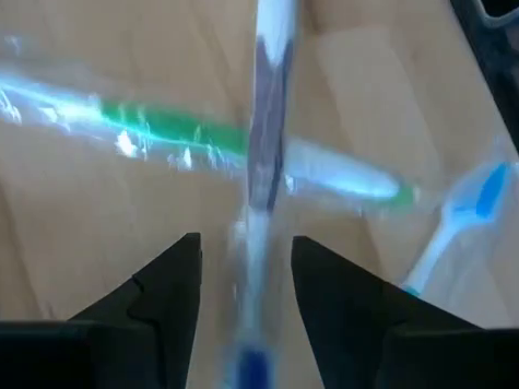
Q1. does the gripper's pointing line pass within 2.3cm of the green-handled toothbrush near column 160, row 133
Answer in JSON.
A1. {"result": false}

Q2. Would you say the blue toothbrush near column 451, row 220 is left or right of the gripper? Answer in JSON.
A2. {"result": "right"}

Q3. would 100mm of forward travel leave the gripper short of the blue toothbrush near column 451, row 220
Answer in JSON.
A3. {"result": false}

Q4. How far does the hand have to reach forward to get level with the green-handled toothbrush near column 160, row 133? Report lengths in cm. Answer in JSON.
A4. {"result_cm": 2.0}

